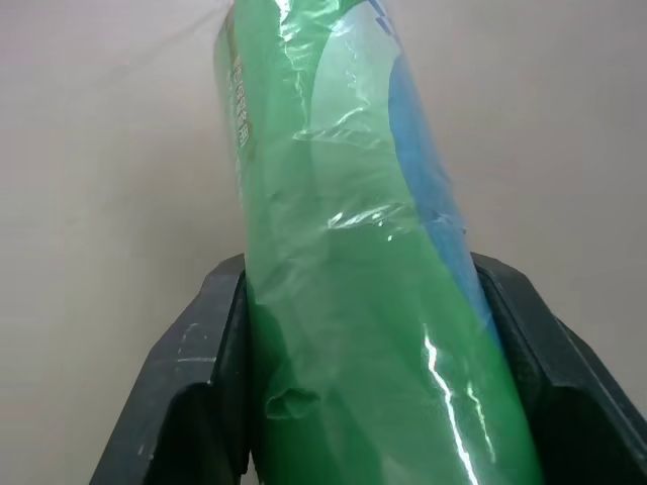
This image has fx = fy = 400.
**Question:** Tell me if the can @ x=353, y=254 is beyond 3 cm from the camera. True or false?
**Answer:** true

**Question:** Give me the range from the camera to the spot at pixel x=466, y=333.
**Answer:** Depth: 6.2 cm.

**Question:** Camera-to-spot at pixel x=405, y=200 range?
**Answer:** Depth: 6.9 cm.

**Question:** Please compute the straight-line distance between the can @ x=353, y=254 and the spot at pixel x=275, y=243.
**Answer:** Somewhere around 1.5 cm.

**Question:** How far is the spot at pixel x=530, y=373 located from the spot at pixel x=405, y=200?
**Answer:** I'd say 3.3 cm.

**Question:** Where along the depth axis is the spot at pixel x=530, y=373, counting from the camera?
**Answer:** It's roughly 6.0 cm from the lens.

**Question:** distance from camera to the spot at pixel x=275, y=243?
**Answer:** I'd estimate 7.0 cm.

